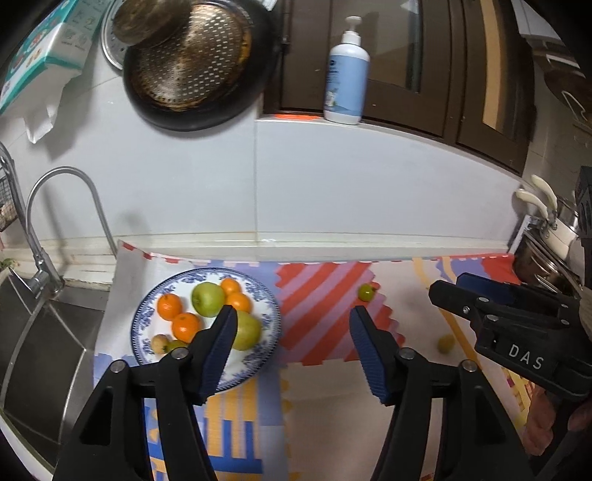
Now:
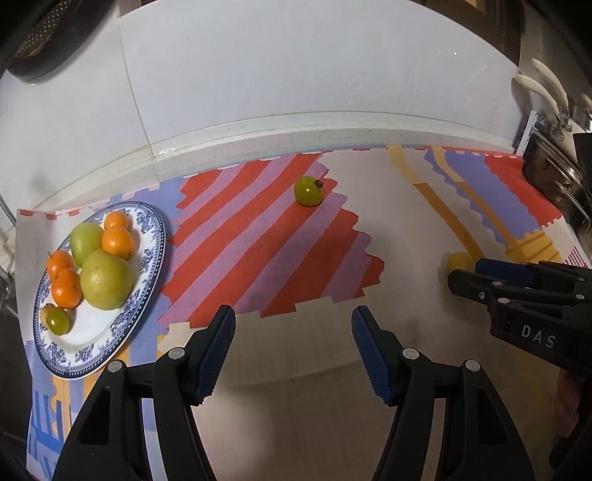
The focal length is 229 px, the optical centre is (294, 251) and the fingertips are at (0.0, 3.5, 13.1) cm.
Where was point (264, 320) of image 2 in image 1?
[346, 363]
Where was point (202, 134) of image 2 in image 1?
[298, 235]
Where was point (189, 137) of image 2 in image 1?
[288, 235]
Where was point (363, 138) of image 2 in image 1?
[398, 253]
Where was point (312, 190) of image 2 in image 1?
[370, 292]
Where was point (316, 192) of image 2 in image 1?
[371, 294]
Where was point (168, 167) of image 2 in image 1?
[268, 252]
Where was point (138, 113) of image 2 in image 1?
[255, 206]
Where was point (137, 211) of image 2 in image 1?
[245, 281]
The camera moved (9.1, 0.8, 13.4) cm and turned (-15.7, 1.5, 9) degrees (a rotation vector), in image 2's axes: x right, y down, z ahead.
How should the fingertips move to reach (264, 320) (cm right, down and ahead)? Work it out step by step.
Match in image 1: (346, 363)
Lens distortion: too large to triangulate
Depth by eye ≈ 14.4 cm
Right of the camera ≈ -2.0 cm
Down from the camera ≈ 4.5 cm
From the fingertips = (right, down, depth) − fingertips = (-2.0, 4.5, 14.4) − (0.0, 3.5, 13.1) = (-2.0, 1.0, 1.3) cm
Is that point where the fingertips would close? maybe
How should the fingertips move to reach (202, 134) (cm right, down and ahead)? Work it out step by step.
Match in image 1: (298, 235)
Lens distortion: too large to triangulate
Depth by eye ≈ 22.4 cm
Right of the camera ≈ -10.6 cm
Down from the camera ≈ -13.6 cm
From the fingertips = (right, down, depth) − fingertips = (-10.6, -13.6, 22.4) − (0.0, 3.5, 13.1) = (-10.6, -17.1, 9.3) cm
Is that point where the fingertips would close? no
